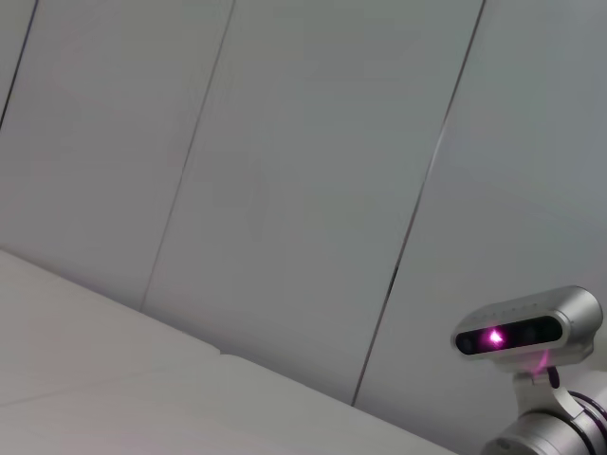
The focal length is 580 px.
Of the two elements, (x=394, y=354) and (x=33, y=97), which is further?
(x=33, y=97)

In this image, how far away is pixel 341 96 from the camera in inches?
34.65

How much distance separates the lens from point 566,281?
759mm

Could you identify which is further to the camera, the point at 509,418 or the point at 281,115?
the point at 281,115

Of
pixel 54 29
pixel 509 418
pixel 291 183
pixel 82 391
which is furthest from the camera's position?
pixel 54 29

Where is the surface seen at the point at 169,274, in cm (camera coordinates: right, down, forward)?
(-21.5, 7.3, 97.0)

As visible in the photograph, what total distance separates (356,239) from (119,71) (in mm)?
518

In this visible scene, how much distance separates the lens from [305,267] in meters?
0.887

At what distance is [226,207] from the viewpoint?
940 mm

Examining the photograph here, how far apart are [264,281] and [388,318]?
203 millimetres

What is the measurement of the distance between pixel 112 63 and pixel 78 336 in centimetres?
51.5

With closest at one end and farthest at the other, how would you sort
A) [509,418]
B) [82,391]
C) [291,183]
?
[82,391]
[509,418]
[291,183]

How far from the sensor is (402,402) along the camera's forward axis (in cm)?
82.4

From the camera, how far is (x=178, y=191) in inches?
38.25

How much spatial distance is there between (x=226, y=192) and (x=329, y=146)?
18.8 cm

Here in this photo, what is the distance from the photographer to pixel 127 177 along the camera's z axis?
100.4cm

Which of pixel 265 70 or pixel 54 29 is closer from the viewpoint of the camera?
pixel 265 70

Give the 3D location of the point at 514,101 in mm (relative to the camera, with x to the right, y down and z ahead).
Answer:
(295, -176, 793)

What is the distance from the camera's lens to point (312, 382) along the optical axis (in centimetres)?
87.1

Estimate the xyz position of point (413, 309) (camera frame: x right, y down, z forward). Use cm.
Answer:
(16.6, 11.2, 82.5)

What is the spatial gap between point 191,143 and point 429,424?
573mm

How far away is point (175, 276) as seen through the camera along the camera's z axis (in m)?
0.965

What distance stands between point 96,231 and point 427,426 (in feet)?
2.081
